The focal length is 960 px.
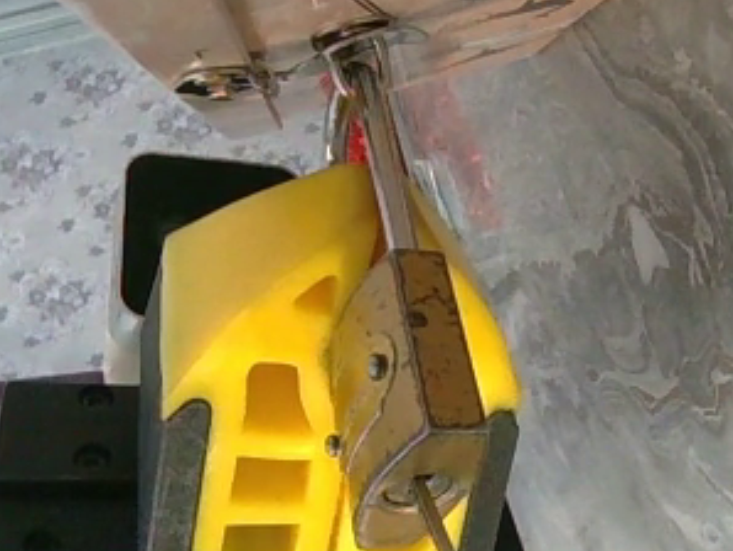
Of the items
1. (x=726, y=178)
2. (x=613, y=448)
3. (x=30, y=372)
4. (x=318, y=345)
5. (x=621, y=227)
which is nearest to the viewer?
(x=318, y=345)

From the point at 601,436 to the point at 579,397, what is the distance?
18 mm

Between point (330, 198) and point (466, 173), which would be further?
point (466, 173)

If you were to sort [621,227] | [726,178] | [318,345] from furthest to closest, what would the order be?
[621,227] → [726,178] → [318,345]

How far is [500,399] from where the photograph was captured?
0.463 feet

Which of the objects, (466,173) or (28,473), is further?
(466,173)

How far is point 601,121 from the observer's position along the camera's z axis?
0.218 meters

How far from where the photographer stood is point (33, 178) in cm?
83.4

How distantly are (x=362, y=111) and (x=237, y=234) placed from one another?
0.082 ft

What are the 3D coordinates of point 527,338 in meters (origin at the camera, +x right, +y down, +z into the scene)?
(0.067, 0.026, 0.392)

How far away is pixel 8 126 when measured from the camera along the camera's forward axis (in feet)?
2.770

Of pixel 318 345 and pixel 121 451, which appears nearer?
pixel 318 345

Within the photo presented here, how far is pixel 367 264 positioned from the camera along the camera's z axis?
13.0 centimetres

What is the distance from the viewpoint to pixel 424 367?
0.114 meters

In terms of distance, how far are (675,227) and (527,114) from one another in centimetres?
10.4

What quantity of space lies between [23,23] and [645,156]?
0.763 meters

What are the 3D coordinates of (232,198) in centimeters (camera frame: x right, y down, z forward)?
(-3.1, -1.8, 23.1)

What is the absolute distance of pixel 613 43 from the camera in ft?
0.634

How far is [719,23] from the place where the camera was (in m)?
0.144

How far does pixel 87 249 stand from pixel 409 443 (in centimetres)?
74.4

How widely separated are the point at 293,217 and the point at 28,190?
748mm

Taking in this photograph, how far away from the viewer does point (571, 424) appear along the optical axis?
35.2 centimetres

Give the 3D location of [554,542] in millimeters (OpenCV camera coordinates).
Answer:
(96, 137, 484)
